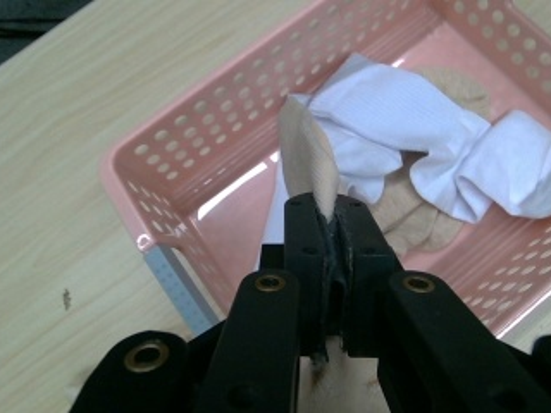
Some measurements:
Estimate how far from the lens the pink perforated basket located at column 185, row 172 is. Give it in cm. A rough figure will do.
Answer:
Approximately 29 cm.
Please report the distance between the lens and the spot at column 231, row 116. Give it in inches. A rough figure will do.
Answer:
Approximately 11 in.
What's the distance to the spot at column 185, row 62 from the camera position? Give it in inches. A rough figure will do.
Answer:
Approximately 13 in.
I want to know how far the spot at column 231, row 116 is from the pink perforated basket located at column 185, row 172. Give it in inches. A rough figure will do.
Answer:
Approximately 2 in.
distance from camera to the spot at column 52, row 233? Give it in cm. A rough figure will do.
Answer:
Approximately 31 cm.
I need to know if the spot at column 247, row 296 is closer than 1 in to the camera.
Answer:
No.
